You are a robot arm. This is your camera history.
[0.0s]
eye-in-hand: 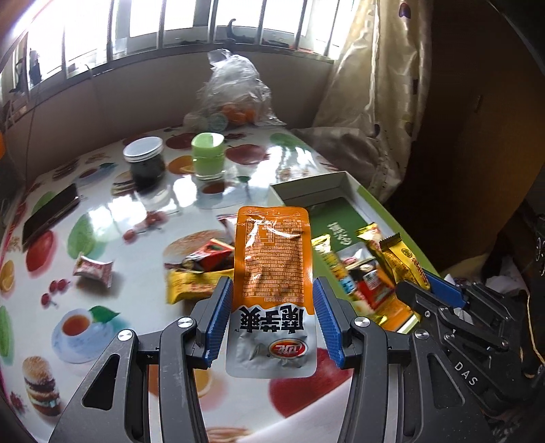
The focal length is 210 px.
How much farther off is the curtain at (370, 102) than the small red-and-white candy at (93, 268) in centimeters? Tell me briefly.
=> 34.3 centimetres.
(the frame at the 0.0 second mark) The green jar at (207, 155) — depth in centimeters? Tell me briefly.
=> Roughly 29.3 centimetres from the viewpoint.
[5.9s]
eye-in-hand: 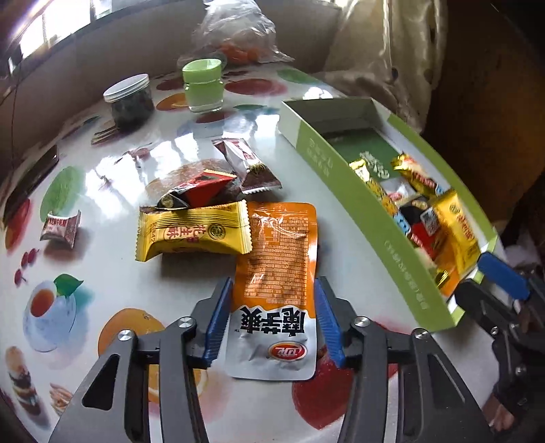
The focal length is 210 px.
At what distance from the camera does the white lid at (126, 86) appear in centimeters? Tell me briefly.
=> Roughly 17.6 centimetres.
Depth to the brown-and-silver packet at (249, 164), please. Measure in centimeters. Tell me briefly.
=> About 15.7 centimetres.
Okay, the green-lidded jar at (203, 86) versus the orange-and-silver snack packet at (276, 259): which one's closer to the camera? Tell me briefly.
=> That would be the orange-and-silver snack packet.
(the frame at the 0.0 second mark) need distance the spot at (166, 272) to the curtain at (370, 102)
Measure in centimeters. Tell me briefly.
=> 69.7 centimetres or so.
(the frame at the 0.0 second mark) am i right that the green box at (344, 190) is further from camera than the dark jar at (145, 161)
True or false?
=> true
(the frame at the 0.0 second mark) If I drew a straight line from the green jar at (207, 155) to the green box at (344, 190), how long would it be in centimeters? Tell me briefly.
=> Looks like 23.2 centimetres.
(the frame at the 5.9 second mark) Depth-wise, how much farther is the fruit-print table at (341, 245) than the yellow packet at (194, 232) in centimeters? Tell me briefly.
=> It's 2.5 centimetres deeper.
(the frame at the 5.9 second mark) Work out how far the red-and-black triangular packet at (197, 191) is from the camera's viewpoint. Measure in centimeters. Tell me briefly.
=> 14.0 centimetres.
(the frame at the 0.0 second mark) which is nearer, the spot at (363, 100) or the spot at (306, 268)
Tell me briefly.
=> The nearer one is the spot at (306, 268).
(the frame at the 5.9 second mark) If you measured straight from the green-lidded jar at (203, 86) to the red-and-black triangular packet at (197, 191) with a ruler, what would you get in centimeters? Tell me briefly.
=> My estimate is 16.6 centimetres.
